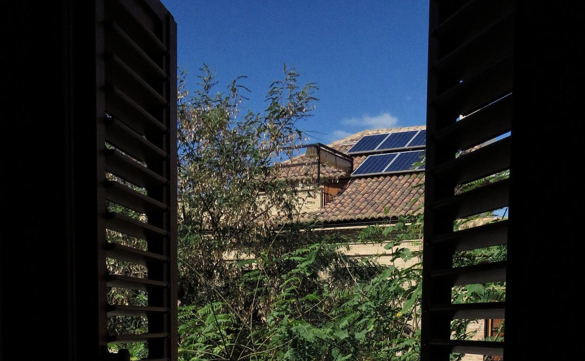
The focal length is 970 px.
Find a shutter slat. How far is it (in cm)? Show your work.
Pixel: (472, 274)
Edge pixels: (431, 276), (505, 271)
Apparent span = sqrt((505 - 431)**2 + (276 - 271)**2) = 74 px
Physical span ~ 33.0 cm
Distance = focal length * physical span / apparent span = 970 * 33.0 / 74 = 432.6 cm
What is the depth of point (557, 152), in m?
4.104
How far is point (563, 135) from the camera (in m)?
4.100
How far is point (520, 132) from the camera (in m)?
4.129
